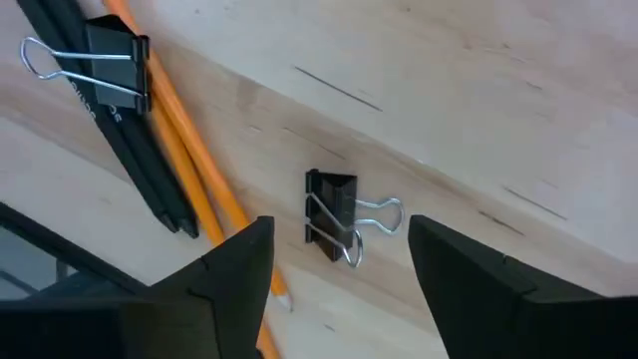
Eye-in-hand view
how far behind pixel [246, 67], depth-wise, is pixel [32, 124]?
Around 4.4 centimeters
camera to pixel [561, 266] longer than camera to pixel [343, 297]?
Nope
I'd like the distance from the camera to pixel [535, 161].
Around 11.1 centimeters
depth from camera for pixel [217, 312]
Around 5.8 centimeters
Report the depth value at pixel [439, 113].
Around 11.3 centimeters
